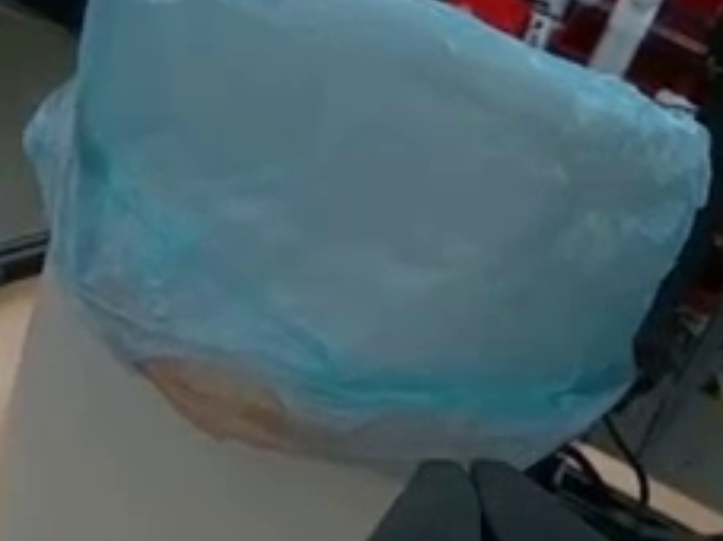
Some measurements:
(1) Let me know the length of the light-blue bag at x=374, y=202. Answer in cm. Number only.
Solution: 18.5
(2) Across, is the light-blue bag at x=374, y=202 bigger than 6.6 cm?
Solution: yes
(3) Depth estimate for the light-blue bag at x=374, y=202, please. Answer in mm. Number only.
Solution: 278
